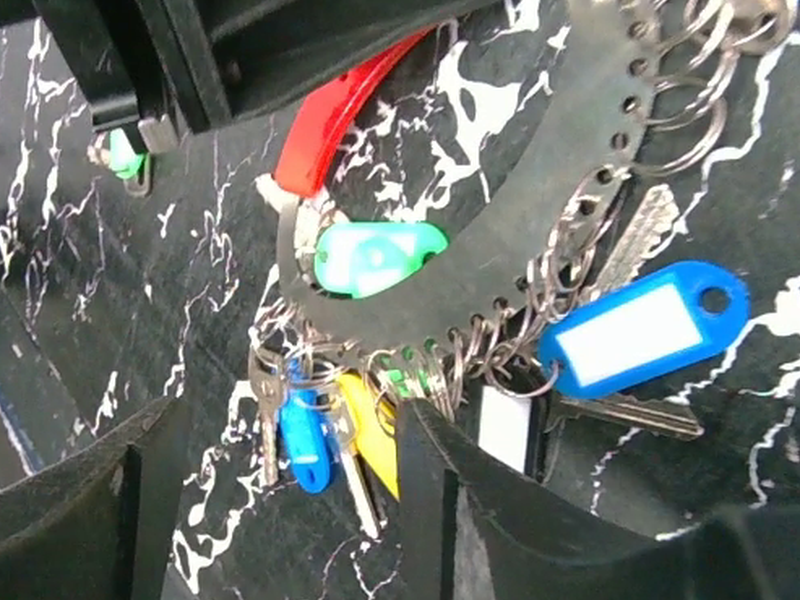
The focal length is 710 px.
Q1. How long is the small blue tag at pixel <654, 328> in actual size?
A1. 4 centimeters

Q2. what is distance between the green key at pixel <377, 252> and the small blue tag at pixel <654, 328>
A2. 8 centimeters

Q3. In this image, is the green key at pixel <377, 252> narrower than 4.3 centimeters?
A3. yes

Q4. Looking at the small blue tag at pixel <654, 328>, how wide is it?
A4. 2 centimeters

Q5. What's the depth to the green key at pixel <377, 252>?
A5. 21 centimeters

